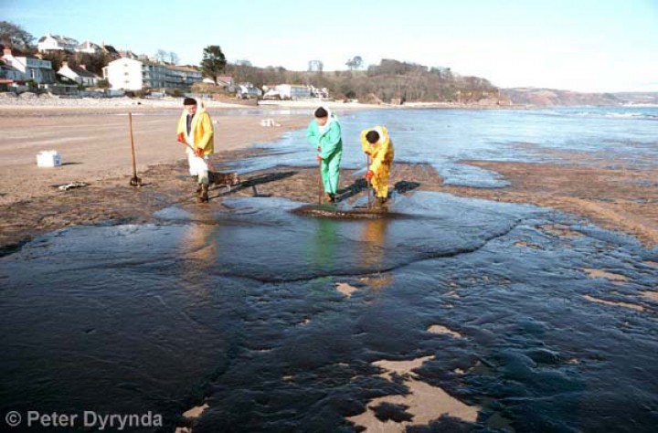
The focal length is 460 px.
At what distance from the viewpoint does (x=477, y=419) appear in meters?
2.96

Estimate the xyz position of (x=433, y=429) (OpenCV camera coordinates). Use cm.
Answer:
(65, 132, 287)

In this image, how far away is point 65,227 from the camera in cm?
697

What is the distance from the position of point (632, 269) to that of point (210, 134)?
700cm

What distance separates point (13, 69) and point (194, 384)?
301 feet

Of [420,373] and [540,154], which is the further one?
[540,154]

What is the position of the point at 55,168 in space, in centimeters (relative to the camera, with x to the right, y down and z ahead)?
(-698, -122, 1182)

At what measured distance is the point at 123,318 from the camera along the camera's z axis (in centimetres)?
418

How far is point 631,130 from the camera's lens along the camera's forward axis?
3584cm

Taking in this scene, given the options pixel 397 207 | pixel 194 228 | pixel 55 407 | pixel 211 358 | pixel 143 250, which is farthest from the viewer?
pixel 397 207

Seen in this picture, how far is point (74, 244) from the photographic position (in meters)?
6.23

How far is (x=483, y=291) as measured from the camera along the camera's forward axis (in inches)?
195

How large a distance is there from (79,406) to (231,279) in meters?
2.27

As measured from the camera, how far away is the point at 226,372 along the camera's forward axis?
3373 millimetres

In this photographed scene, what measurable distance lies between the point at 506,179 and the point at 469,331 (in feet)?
30.2

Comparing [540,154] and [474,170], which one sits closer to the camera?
[474,170]

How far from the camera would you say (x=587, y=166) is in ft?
49.1

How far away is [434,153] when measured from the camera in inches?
717

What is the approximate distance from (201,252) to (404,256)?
2656mm

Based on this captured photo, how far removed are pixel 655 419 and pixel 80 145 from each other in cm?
1826

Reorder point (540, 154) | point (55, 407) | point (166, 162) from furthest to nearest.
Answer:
1. point (540, 154)
2. point (166, 162)
3. point (55, 407)

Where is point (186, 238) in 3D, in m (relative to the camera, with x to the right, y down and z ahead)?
(-2.03, 0.32, 6.61)

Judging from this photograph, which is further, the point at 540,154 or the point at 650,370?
the point at 540,154
